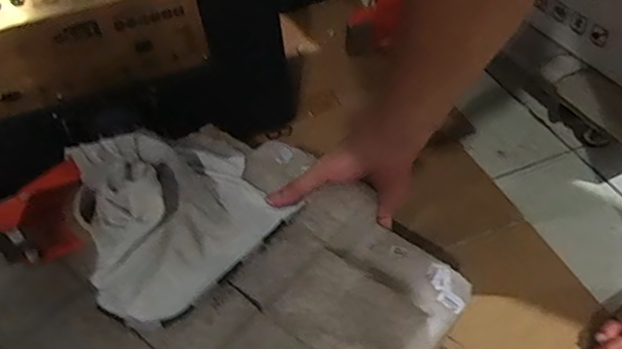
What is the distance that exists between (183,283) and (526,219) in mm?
433

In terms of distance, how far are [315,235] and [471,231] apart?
0.253 metres

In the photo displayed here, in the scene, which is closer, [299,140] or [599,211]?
[599,211]

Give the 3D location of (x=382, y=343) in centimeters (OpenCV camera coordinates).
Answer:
(5.6, 13.2, 43.6)

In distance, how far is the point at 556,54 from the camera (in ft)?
2.461

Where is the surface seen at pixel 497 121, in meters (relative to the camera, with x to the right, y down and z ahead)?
(0.266, -0.076, 0.797)

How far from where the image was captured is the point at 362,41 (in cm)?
89.3

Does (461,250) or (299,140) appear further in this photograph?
(299,140)

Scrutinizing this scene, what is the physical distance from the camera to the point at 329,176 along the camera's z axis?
53.6 centimetres

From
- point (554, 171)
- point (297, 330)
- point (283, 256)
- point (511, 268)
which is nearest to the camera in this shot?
point (297, 330)

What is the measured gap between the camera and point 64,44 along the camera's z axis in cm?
64.6

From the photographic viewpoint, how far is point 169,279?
1.586ft

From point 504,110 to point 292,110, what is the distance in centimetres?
32.1

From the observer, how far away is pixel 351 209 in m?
0.529

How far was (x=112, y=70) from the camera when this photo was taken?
68.3 centimetres

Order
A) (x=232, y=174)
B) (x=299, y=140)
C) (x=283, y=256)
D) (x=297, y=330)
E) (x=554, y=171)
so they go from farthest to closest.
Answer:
1. (x=299, y=140)
2. (x=554, y=171)
3. (x=232, y=174)
4. (x=283, y=256)
5. (x=297, y=330)

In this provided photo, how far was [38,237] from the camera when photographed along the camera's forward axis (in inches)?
20.28

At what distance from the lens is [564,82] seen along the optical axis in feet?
2.340

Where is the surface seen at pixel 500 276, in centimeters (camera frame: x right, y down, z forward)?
(21.6, 11.6, 63.7)

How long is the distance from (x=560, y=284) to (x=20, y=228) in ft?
1.829

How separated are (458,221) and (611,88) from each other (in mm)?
244

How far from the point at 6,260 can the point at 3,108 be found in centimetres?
24.4

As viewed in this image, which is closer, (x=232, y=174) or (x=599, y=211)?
(x=232, y=174)
